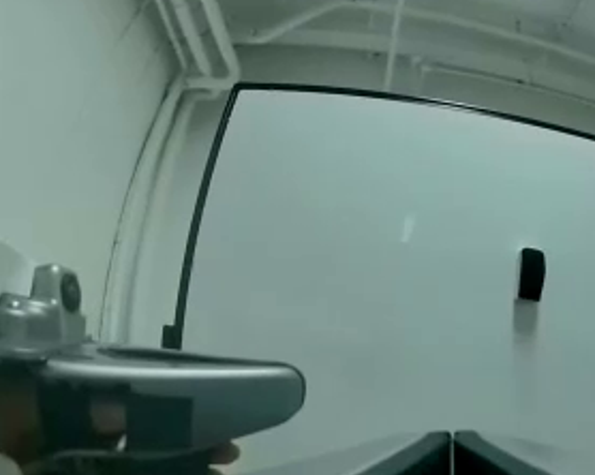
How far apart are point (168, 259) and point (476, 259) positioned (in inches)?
84.87

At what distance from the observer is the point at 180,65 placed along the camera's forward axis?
228.7cm

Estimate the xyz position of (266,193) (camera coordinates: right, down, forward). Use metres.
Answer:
(-0.065, -0.090, 0.714)

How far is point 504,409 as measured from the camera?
47.0 cm

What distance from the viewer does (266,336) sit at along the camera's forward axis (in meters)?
0.623

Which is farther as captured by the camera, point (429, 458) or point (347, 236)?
point (347, 236)

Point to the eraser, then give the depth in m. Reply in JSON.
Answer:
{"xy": [529, 274], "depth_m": 0.506}

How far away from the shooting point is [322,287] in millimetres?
628

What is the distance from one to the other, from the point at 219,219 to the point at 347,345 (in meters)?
0.366

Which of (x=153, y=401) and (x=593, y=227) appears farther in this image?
(x=593, y=227)

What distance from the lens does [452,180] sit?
642 mm

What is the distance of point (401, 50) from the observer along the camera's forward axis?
2.313 metres

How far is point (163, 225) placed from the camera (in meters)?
2.418

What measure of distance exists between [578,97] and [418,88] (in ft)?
4.902

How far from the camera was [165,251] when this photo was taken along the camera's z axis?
236.4cm

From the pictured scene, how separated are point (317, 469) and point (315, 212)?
2.017 feet

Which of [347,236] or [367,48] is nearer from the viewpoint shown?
[347,236]

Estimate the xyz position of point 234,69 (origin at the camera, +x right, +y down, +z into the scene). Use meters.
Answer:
(-0.483, -1.122, 2.259)
